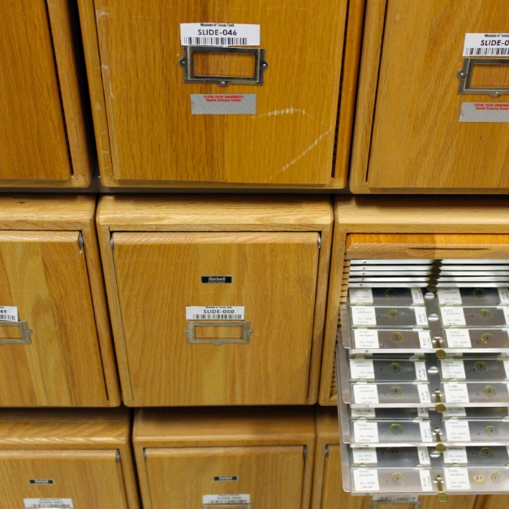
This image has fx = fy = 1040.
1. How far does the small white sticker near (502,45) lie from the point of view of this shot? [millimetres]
918 millimetres
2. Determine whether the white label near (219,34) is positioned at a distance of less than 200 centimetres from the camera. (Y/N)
Y
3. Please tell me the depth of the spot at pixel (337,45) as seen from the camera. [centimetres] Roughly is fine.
92 centimetres
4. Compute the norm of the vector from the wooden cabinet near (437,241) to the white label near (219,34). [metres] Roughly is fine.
0.29 metres
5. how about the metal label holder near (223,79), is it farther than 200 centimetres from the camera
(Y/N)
N
